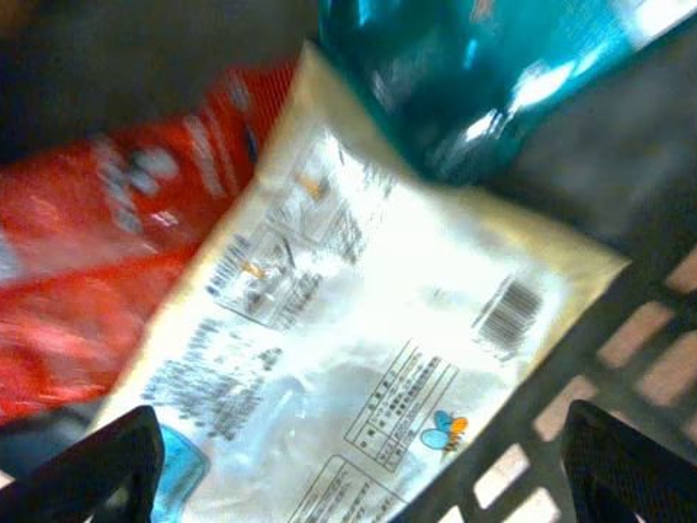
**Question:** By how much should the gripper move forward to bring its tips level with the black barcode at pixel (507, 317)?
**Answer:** 6.0 cm

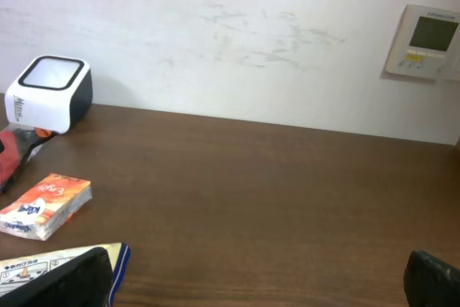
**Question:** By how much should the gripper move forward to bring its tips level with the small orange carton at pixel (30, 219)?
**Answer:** 15.7 cm

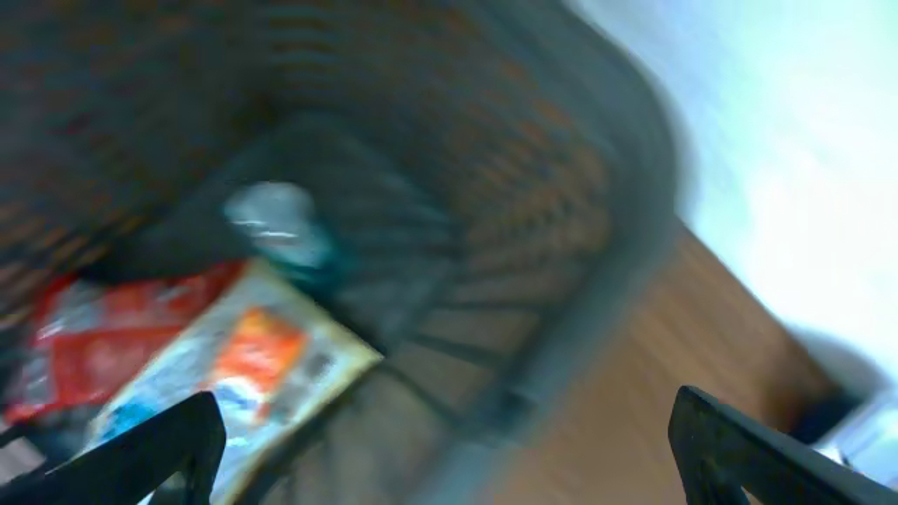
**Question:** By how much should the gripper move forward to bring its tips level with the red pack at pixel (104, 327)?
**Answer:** 20.4 cm

